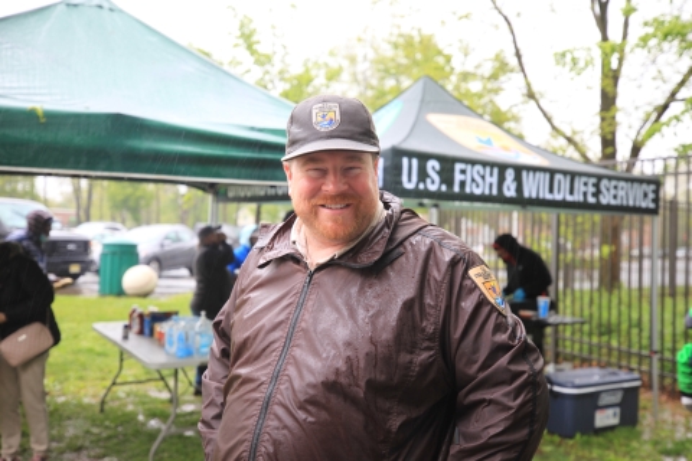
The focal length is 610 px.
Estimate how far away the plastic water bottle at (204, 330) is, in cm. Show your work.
Endpoints: (203, 310), (204, 356)
Physical size ≈ 35.1 cm
Apparent size = √((204 - 203)² + (356 - 310)²) = 46 px
Depth = focal length · physical size / apparent size = 610 · 35.1 / 46 = 465.5 cm
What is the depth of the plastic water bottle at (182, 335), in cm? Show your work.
Endpoints: (182, 318), (184, 358)
Physical size ≈ 30.1 cm
Apparent size = √((184 - 182)² + (358 - 318)²) = 40 px
Depth = focal length · physical size / apparent size = 610 · 30.1 / 40 = 459.0 cm
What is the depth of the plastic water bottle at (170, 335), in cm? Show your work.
Endpoints: (171, 317), (168, 353)
Physical size ≈ 28.2 cm
Apparent size = √((171 - 168)² + (353 - 317)²) = 36 px
Depth = focal length · physical size / apparent size = 610 · 28.2 / 36 = 477.8 cm
